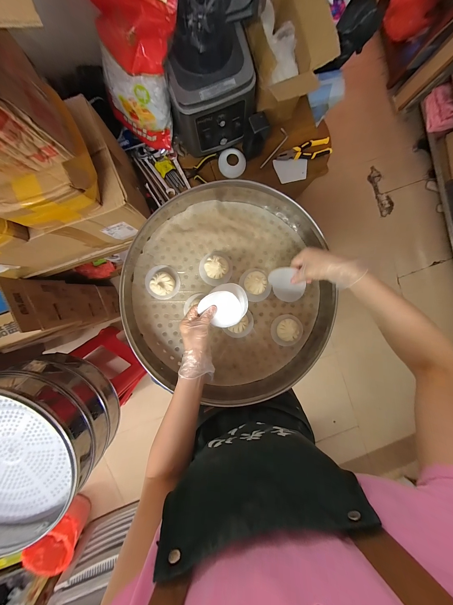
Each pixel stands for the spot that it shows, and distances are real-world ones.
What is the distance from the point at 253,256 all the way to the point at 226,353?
0.274 m

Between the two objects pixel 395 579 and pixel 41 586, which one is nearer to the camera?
pixel 395 579

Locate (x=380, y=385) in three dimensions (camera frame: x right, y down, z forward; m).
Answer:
(1.021, 0.550, 1.338)

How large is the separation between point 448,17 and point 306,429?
197.8 cm

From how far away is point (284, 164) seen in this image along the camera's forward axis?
2.324 ft

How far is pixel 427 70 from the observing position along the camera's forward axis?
3.719ft

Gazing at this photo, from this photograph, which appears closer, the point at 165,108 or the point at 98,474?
the point at 165,108

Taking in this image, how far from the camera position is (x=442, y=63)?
1076 millimetres

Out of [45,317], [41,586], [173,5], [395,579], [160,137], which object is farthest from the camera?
[41,586]

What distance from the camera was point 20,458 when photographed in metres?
0.667

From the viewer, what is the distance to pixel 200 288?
0.547 m

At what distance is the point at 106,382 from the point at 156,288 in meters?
0.595

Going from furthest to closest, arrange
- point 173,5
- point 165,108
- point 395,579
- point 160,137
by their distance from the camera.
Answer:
point 160,137
point 165,108
point 173,5
point 395,579

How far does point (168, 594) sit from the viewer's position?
0.185 m

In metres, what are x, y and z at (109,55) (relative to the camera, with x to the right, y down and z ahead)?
(-0.275, -0.582, 0.477)

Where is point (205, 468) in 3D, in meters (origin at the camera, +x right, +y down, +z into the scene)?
(-0.032, 0.248, 0.303)

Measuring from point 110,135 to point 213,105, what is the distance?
281mm

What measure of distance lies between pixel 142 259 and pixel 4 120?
293mm

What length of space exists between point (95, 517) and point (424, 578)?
2.086 metres

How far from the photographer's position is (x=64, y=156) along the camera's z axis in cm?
35.1

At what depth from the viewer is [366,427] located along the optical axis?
1.429 m

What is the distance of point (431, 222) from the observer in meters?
1.403

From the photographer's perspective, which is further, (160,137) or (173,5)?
(160,137)
